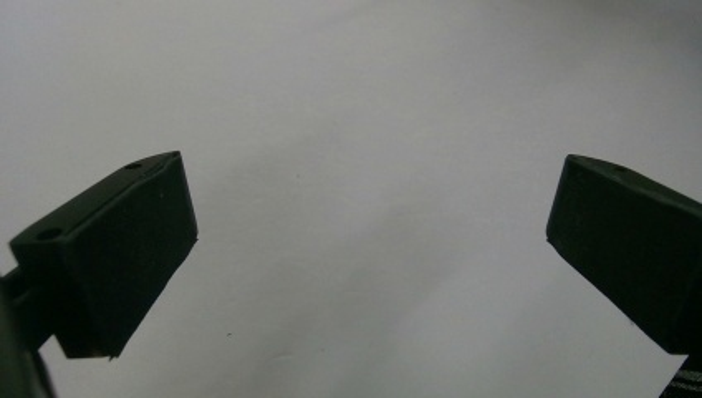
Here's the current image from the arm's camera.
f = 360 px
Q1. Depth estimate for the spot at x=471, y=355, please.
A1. approx. 0.154 m

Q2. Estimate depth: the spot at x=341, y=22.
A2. approx. 0.263 m

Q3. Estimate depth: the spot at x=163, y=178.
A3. approx. 0.079 m

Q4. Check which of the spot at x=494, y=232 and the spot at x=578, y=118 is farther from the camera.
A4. the spot at x=578, y=118

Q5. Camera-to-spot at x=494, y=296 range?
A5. approx. 0.167 m

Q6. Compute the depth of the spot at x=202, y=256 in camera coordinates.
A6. approx. 0.169 m

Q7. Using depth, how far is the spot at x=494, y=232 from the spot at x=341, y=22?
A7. approx. 0.185 m

